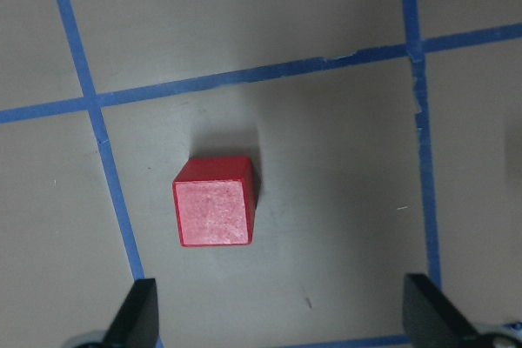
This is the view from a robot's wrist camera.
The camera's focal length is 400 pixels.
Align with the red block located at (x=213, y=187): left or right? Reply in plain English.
From what I can see, left.
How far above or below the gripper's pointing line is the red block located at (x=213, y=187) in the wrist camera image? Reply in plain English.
Around 0.6 inches up, I think.
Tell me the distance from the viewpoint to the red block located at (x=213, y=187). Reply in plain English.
About 10.3 inches from the camera.
